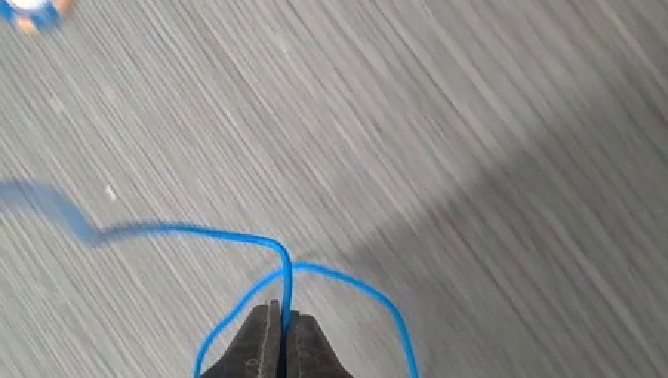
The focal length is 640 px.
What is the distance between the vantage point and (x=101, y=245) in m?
0.21

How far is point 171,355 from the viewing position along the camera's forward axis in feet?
0.68

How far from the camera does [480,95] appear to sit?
0.16 meters

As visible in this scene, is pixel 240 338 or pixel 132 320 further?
pixel 132 320

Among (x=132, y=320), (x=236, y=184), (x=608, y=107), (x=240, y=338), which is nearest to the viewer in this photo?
(x=240, y=338)

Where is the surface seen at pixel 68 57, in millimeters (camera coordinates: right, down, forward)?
(-85, -42, 205)

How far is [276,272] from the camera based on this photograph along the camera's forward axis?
18.7 centimetres

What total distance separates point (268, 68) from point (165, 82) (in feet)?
0.12

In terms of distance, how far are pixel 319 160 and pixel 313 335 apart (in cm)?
6.5

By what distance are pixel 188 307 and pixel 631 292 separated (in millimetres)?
127

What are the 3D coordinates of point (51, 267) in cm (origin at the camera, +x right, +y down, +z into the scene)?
(-10.2, 2.8, 22.4)

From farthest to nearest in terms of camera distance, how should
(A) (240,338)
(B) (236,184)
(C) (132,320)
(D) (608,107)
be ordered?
1. (C) (132,320)
2. (B) (236,184)
3. (D) (608,107)
4. (A) (240,338)

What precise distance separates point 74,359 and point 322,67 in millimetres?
144

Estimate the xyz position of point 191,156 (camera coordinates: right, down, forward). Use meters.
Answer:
(-0.043, -0.010, 0.192)

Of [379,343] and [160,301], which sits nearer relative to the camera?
[379,343]

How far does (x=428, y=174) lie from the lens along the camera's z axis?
0.539ft

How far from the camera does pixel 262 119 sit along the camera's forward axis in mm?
181

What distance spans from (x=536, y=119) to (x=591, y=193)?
0.02m

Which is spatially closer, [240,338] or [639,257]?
[240,338]

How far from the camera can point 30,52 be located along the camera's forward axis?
211 mm

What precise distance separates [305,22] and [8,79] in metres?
0.11

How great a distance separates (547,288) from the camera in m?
0.16

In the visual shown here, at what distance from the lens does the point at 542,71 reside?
5.93 inches
